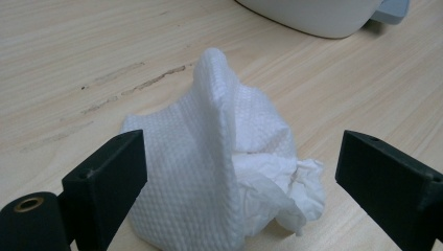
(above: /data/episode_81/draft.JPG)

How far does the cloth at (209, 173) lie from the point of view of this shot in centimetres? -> 12.4 centimetres
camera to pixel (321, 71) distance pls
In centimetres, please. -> 22.6 centimetres
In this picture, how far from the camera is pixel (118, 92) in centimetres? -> 18.8 centimetres
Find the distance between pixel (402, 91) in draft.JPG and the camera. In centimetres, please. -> 22.3 centimetres
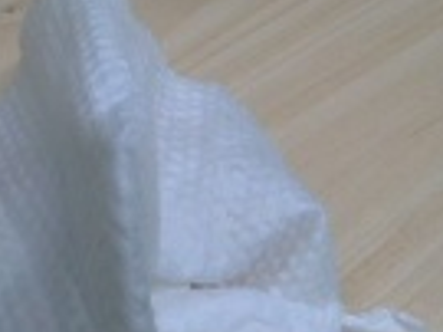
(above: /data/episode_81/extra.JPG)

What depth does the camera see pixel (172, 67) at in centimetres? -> 21.0 centimetres
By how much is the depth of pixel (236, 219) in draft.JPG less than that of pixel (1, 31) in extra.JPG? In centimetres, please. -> 9.7 centimetres
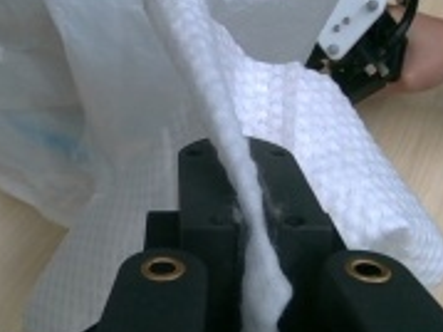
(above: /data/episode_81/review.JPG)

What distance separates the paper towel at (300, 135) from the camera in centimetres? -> 14.2 centimetres
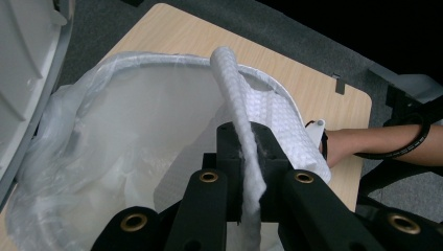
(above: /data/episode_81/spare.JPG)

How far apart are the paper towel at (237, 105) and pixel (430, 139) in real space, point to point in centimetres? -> 45.3 centimetres
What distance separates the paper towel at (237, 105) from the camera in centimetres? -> 9.9 centimetres
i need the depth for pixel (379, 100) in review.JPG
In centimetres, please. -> 49.9 centimetres
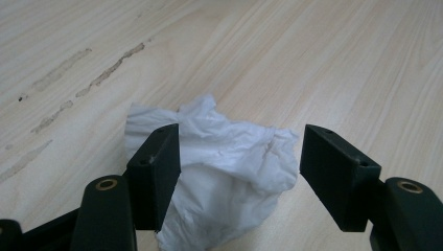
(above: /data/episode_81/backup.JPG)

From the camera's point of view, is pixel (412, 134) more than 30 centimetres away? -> nope
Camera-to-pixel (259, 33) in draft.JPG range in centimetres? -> 24.5 centimetres
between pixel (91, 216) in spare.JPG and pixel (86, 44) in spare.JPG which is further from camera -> pixel (86, 44) in spare.JPG
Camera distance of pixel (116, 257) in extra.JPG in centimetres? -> 11.1 centimetres
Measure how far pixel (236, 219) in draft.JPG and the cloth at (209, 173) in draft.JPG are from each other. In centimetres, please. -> 3.0 centimetres
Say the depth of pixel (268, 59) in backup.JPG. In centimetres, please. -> 18.7 centimetres
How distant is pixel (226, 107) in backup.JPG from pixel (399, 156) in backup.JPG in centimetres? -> 14.0 centimetres
